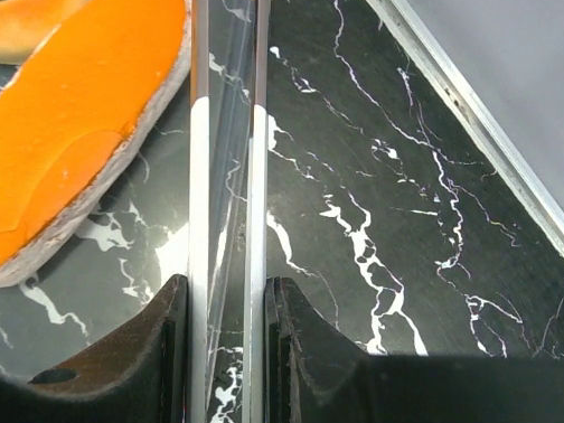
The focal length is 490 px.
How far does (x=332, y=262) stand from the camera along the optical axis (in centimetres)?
31.2

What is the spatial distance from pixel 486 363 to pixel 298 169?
0.287 meters

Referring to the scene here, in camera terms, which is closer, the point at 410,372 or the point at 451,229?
the point at 410,372

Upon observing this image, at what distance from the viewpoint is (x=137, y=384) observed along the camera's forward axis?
6.7 cm

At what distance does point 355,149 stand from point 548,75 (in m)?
0.133

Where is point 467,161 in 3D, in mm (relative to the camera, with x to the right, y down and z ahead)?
(124, -33, 334)

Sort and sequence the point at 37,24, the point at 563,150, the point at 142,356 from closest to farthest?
the point at 142,356 < the point at 37,24 < the point at 563,150

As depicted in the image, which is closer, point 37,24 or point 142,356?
point 142,356

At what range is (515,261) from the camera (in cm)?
32.7

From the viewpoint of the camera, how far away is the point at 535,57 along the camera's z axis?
12.77 inches

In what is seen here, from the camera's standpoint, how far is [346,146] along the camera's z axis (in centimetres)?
32.5

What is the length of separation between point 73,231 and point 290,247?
13.1cm

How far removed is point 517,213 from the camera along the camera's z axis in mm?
332

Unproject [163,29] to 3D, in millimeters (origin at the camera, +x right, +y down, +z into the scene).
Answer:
(-67, -103, 275)

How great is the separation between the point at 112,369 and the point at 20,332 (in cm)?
25.0

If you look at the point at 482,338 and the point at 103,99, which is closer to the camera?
the point at 103,99

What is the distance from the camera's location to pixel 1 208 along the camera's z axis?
0.804 feet

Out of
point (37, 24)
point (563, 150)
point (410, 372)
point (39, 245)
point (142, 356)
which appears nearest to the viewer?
point (410, 372)

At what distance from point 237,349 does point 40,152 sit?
160 millimetres

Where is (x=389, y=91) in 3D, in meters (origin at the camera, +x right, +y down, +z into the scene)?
(0.072, -0.081, 0.335)

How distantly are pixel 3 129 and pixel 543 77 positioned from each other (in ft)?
1.085

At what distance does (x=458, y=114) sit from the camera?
13.39 inches

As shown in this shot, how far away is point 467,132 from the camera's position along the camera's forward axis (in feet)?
1.106
